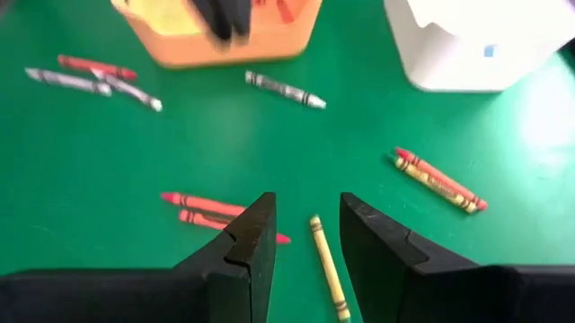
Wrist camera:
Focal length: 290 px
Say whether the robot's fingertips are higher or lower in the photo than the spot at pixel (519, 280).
higher
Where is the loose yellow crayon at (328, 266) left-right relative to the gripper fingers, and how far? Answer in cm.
right by 2.2
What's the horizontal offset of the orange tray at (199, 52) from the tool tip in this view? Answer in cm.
left by 10.1
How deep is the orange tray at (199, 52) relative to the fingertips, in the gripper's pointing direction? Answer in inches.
9.0
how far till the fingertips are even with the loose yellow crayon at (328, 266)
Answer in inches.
3.4
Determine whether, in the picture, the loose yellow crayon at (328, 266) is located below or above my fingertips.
below
